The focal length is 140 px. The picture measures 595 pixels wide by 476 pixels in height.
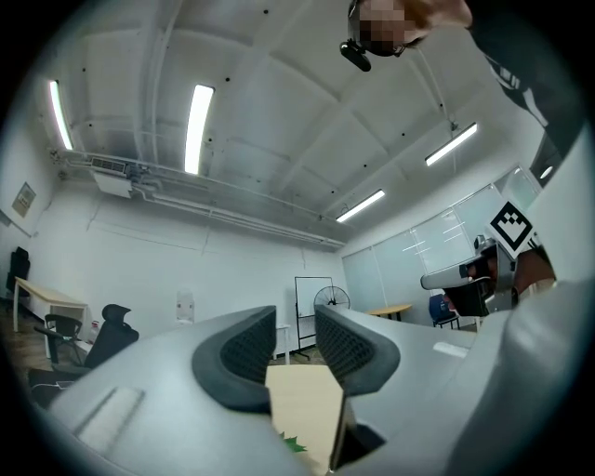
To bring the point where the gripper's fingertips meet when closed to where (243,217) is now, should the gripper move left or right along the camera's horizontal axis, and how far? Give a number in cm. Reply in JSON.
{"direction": "left", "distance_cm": 105.0}

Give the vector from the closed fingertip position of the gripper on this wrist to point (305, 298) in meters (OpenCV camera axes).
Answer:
(0.175, 1.331, 2.851)

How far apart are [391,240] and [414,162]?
6.591 feet

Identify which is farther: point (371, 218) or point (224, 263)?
point (371, 218)

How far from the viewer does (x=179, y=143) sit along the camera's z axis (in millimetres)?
1762

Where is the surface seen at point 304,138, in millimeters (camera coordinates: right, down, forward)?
(134, -1810, 2249)

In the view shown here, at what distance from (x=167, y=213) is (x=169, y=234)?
0.489 meters

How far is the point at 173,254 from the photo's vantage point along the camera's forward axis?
201.6 cm

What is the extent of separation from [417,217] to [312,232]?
288.6 cm

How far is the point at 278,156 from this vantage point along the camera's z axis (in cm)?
255.4

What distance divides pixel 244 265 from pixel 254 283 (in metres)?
0.421

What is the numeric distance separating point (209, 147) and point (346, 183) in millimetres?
3154

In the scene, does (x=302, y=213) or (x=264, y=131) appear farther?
(x=302, y=213)

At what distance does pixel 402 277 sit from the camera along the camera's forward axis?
2757 mm

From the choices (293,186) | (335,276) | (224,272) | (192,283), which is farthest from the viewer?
(335,276)

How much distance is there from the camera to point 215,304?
2.114 m

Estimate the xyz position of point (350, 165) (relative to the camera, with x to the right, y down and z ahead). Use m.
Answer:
(1.195, -1.608, 2.863)

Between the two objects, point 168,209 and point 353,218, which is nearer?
point 168,209

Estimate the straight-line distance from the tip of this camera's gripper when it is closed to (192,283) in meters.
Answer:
2.754

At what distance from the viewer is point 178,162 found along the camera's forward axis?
2055mm

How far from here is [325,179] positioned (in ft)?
10.546

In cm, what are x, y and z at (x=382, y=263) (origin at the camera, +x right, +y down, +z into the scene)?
(219.8, 69.0, 325.0)

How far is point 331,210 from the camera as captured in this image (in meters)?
4.100

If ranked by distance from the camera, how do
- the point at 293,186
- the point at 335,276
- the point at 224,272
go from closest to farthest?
1. the point at 224,272
2. the point at 293,186
3. the point at 335,276

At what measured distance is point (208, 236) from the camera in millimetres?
2564

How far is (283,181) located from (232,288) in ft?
8.045

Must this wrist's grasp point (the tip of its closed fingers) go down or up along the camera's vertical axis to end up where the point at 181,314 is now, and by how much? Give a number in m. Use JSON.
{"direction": "down", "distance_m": 1.169}
